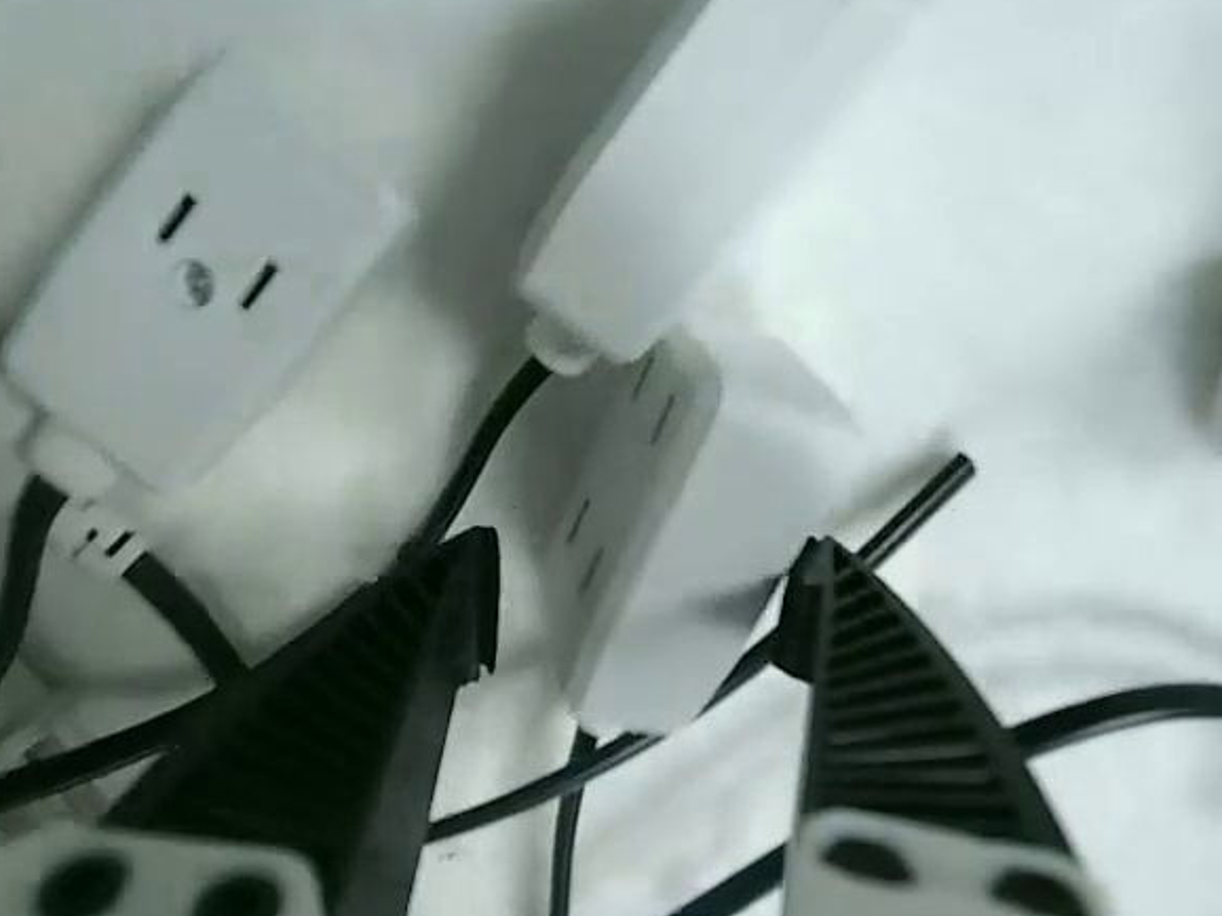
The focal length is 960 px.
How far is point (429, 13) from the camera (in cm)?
12.6
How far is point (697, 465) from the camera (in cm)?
11.0
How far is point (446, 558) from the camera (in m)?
0.125
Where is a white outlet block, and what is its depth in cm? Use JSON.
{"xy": [722, 456], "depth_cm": 11.1}
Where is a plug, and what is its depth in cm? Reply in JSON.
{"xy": [201, 277], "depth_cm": 11.5}
